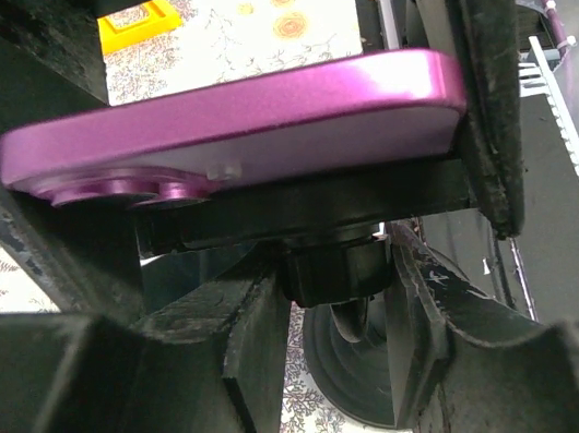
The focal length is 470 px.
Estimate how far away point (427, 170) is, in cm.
9.9
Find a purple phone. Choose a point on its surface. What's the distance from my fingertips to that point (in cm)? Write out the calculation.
Where the fingertips would meet: pixel (345, 235), depth ≈ 14.9 cm
Purple phone: pixel (364, 110), depth ≈ 5.8 cm
Forward = object depth − fingertip depth = 5.8 − 14.9 = -9.1 cm
Right of the fingertips ≈ 0.4 cm
Down from the fingertips ≈ -2.7 cm
Total distance = √(forward² + right² + down²) = √((-9.1)² + 0.4² + (-2.7)²) = 9.5 cm
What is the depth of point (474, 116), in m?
0.069
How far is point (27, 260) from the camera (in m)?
0.077
